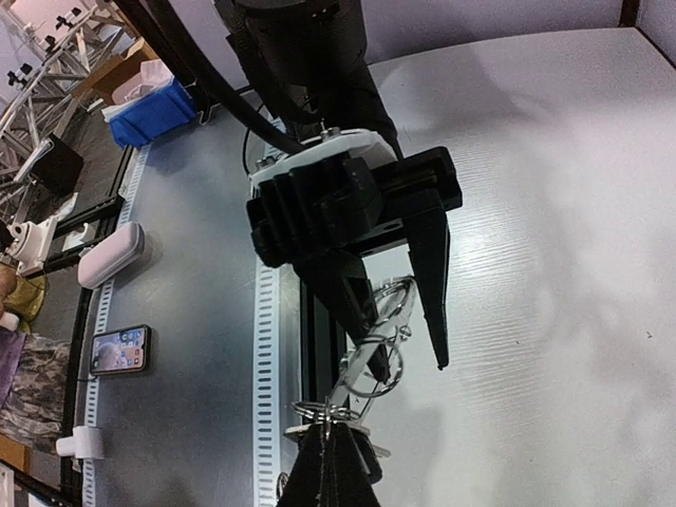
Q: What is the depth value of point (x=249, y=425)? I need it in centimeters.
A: approximately 42.0 cm
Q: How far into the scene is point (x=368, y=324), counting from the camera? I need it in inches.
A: approximately 7.6 in
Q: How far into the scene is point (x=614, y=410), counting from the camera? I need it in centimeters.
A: approximately 28.4 cm
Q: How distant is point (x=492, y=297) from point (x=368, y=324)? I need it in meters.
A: approximately 0.261 m
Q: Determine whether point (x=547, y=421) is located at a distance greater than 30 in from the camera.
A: no
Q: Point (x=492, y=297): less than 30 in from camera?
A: yes
